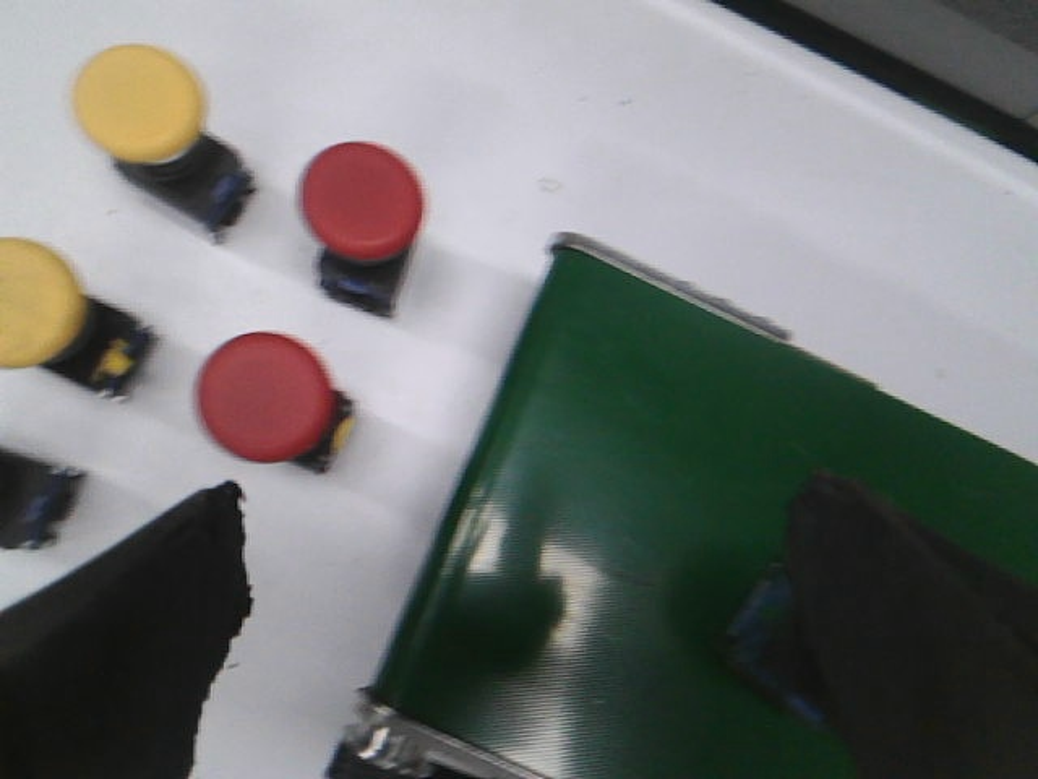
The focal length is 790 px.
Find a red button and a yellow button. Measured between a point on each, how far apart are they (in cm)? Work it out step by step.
Red button: at (362, 193), depth ≈ 24.1 cm
Yellow button: at (138, 101), depth ≈ 23.6 cm
Offset across the image ≈ 7.0 cm
Depth offset = 24.1 − 23.6 = 0.5 cm
Distance = √(offset across the image² + depth offset²) = √(7.0² + 0.5²) = 7.0 cm
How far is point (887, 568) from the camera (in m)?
0.086
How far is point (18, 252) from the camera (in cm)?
22.3
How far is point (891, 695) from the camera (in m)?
0.084
